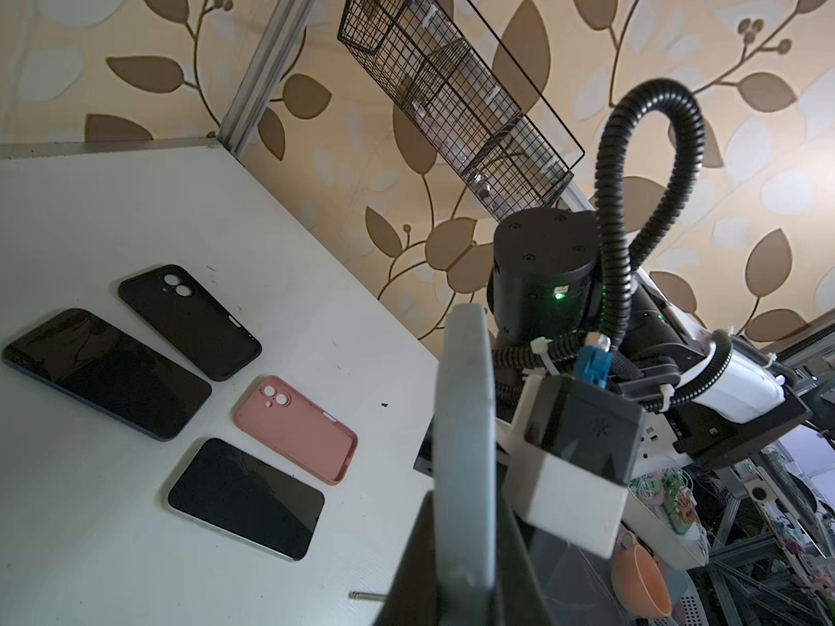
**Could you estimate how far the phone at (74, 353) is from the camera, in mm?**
The camera is 331 mm from the phone at (74, 353).

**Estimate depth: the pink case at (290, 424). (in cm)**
Looks like 44.4 cm.

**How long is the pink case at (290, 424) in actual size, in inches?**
Maybe 5.9 in.

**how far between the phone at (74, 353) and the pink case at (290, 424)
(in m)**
I'd say 0.210 m.

